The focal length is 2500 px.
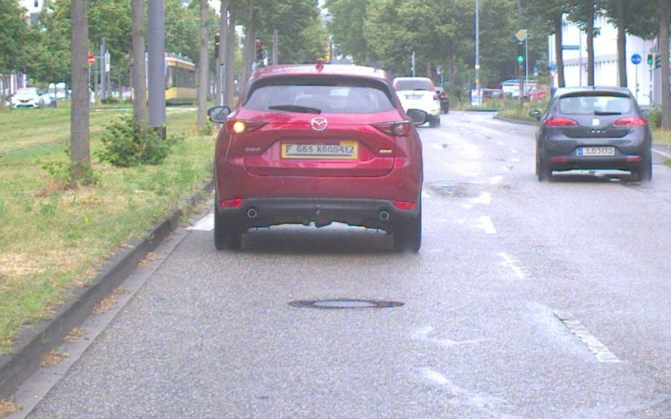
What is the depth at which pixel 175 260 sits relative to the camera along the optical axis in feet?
68.8

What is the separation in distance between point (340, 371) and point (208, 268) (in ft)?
24.5

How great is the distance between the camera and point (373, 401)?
12.0 meters

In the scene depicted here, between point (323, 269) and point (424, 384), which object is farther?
point (323, 269)

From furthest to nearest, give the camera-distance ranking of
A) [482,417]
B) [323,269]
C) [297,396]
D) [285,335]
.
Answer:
1. [323,269]
2. [285,335]
3. [297,396]
4. [482,417]

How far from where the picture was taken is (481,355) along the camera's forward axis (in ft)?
46.1

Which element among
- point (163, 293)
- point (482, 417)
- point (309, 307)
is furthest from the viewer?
point (163, 293)

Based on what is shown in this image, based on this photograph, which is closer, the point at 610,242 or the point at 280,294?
the point at 280,294

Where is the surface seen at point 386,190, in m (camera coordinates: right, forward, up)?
(0.43, 20.82, 0.15)

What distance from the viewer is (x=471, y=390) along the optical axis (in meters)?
12.4

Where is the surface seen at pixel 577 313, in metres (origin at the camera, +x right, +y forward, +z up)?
(1.61, 16.66, -0.69)

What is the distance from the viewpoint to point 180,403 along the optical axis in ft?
39.3

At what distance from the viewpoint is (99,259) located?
18.6 metres

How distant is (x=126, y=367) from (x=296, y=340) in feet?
5.53

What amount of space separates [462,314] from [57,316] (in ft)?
10.9

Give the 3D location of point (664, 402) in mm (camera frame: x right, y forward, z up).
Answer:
(1588, 12076, -925)

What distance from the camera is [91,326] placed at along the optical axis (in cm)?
1472

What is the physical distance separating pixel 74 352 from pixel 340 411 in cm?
257

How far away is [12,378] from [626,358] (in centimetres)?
376

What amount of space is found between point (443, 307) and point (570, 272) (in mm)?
3340

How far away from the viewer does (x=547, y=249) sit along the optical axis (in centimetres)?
2336

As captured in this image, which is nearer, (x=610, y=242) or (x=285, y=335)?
(x=285, y=335)

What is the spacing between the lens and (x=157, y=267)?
19904 mm
